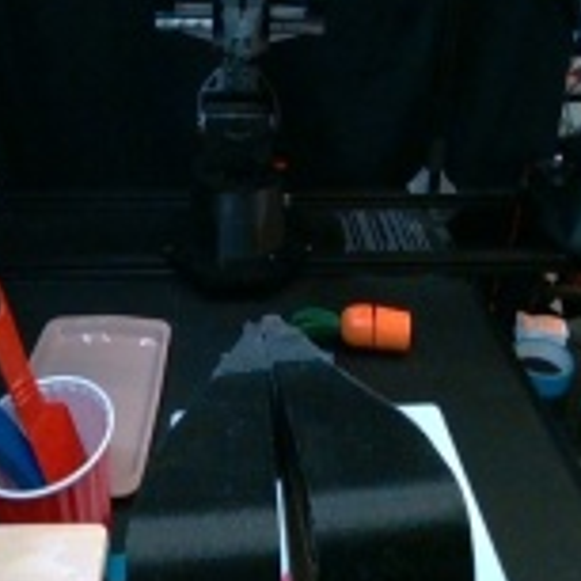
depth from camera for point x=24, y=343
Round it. Roughly 59 cm.
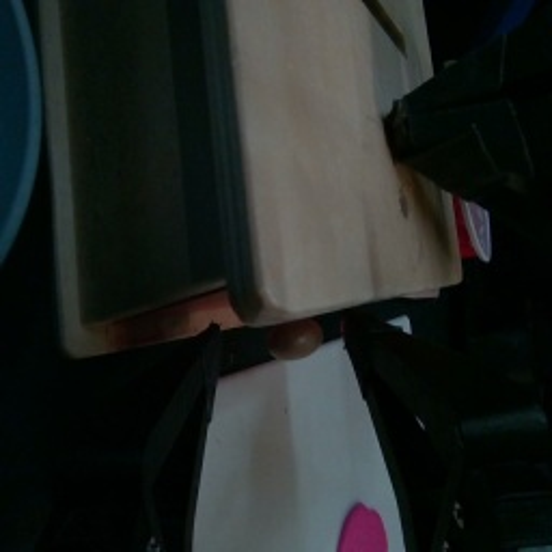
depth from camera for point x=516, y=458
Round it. Roughly 7 cm.
